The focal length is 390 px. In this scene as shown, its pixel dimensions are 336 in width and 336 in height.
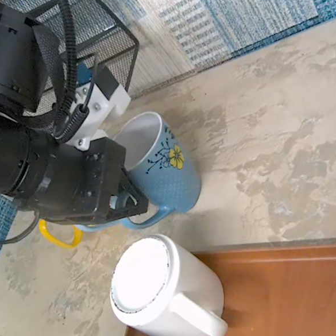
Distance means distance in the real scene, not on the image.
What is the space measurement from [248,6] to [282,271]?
0.347 metres

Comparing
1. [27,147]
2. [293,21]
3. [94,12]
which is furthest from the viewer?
[94,12]

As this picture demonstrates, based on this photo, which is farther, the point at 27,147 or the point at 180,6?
the point at 180,6

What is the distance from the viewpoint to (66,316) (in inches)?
20.39

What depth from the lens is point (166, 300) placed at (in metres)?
0.323

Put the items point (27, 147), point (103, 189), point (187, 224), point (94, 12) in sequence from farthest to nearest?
point (94, 12) → point (187, 224) → point (103, 189) → point (27, 147)

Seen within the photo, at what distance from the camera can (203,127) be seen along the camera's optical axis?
54.1 cm

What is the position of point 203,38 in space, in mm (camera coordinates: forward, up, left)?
(599, 182, -54)

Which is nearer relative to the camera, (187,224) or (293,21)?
(187,224)

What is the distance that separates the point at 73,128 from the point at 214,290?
0.192 m

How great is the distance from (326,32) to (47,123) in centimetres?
35.6

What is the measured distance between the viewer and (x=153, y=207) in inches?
18.34

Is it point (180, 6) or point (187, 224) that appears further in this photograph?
point (180, 6)

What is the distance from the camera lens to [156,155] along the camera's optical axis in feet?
1.346

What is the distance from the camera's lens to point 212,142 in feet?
1.678

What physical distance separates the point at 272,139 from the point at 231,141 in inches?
2.23

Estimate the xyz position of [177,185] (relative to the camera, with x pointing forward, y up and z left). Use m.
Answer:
(0.443, -0.020, -0.010)

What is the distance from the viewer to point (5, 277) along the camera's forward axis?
66.9cm

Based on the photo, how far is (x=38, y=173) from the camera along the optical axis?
0.307 m

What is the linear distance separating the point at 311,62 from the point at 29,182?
354 mm

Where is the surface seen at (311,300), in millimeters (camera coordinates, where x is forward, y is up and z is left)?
(327, -106, -121)

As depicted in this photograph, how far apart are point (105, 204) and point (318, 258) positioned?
0.631 feet

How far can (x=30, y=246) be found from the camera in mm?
671
